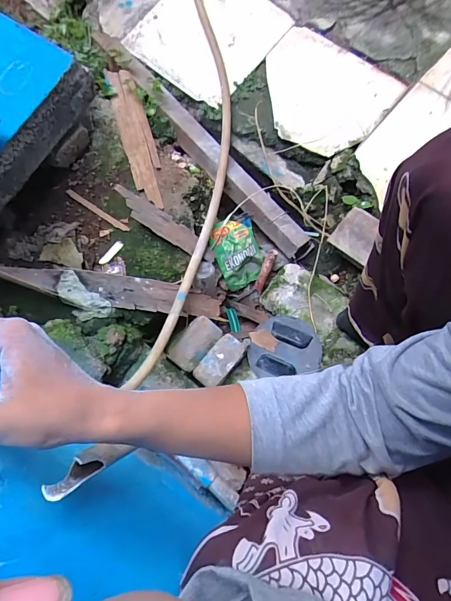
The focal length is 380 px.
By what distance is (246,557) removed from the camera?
8.83 inches

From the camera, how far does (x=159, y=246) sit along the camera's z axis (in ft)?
2.394

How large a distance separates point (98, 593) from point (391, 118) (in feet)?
2.821

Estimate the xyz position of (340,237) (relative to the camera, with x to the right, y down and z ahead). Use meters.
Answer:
(0.212, -0.116, 0.695)

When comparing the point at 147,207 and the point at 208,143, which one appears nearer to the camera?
the point at 147,207

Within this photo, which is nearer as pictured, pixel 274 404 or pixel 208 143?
pixel 274 404

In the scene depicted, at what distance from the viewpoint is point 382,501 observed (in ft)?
0.933

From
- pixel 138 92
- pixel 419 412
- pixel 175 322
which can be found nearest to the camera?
pixel 419 412

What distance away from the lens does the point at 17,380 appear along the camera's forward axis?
0.237m

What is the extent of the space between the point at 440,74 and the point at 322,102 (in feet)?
0.762

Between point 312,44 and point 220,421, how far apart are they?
876 mm

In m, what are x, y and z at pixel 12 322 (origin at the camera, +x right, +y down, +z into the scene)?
(-0.144, 0.015, 0.255)

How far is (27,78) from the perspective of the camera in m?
0.626

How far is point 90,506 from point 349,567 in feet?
0.663

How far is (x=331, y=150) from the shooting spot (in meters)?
0.768

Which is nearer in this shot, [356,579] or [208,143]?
[356,579]

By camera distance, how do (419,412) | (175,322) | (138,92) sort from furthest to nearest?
(138,92), (175,322), (419,412)

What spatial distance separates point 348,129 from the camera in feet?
2.496

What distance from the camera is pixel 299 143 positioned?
76.6 centimetres

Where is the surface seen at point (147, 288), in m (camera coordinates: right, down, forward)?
(-0.149, -0.023, 0.716)

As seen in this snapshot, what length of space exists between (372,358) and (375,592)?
173 millimetres

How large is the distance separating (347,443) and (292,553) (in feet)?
0.372

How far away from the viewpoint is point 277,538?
0.760 ft
